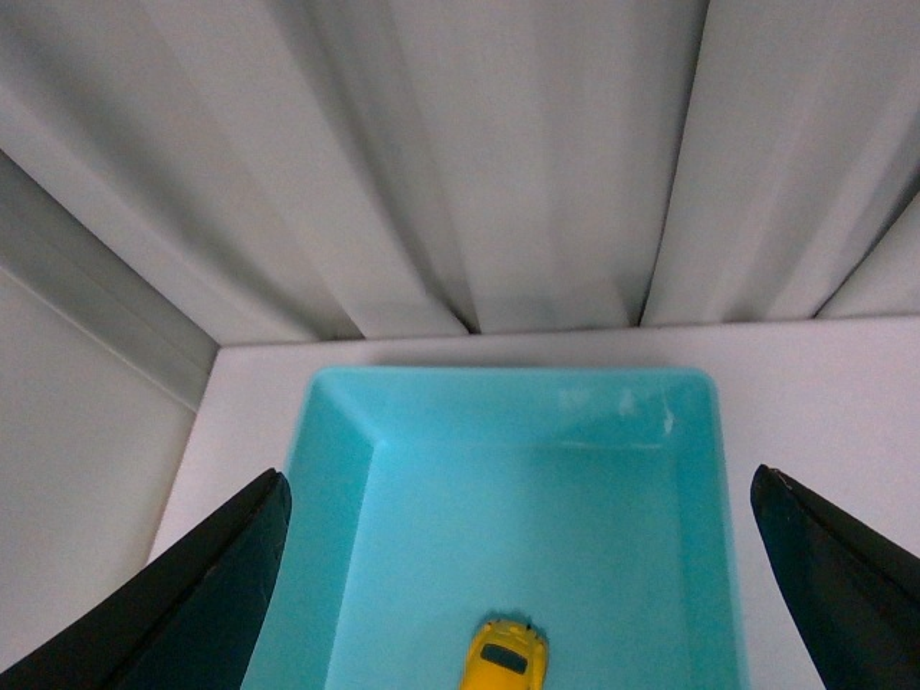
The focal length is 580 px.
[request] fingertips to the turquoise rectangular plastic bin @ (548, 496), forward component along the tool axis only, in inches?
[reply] 8.5 in
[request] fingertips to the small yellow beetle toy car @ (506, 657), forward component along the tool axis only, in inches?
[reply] 4.6 in
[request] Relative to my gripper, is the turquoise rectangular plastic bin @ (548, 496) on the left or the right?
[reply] right
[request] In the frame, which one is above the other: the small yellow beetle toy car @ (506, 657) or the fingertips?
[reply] the fingertips
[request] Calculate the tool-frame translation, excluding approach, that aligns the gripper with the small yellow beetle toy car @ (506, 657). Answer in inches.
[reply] right 0.7 in, down 9.5 in
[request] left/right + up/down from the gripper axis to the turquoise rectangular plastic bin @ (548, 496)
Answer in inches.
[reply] right 2.1 in, down 8.4 in
